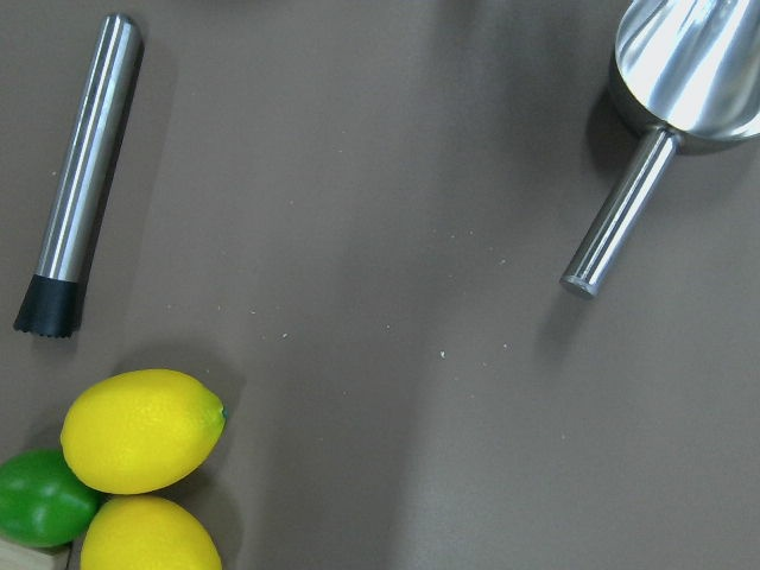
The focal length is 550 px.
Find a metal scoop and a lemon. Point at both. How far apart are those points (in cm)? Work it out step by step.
Metal scoop: at (684, 70), depth ~ 29.3 cm
Lemon: at (140, 428), depth ~ 28.8 cm
Difference in the image plane ~ 34.6 cm
Depth difference = 29.3 - 28.8 = 0.5 cm
Total distance = sqrt(difference in the image plane**2 + depth difference**2) = sqrt(34.6**2 + 0.5**2) = 34.6 cm
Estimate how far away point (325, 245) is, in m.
0.341
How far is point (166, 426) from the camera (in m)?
0.292
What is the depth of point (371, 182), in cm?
34.0
